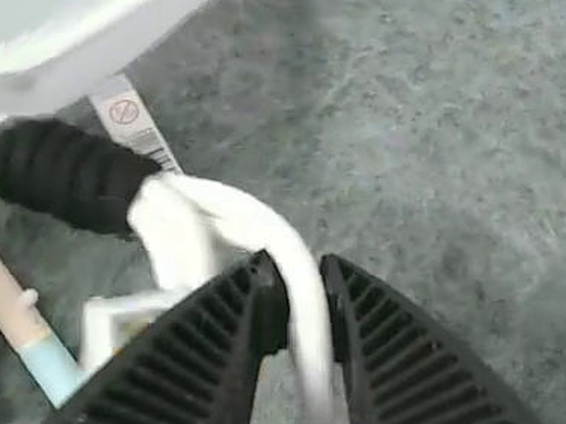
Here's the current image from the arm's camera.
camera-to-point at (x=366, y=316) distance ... 11.8 cm
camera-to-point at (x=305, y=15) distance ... 28.6 cm
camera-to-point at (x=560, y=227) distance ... 24.8 cm
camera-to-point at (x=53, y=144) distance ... 18.2 cm
